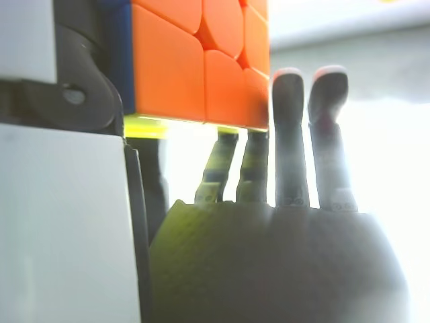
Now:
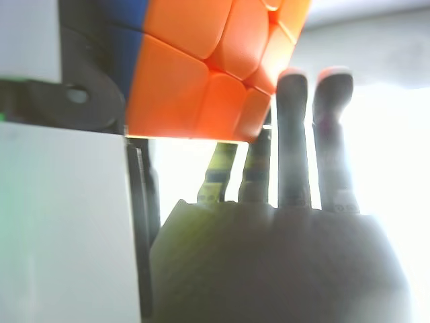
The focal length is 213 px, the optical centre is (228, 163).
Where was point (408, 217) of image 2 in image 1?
[418, 229]
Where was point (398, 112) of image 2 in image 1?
[407, 124]
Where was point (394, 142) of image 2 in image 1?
[403, 155]
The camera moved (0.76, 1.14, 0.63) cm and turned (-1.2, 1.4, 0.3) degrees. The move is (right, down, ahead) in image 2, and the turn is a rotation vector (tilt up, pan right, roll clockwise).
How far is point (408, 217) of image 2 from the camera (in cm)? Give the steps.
Same point in image 1: (418, 229)
Lens distortion: too large to triangulate
Estimated depth ~ 33.5 cm
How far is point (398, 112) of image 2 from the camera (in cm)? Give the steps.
Same point in image 1: (407, 124)
Lens distortion: too large to triangulate
Estimated depth ~ 34.0 cm
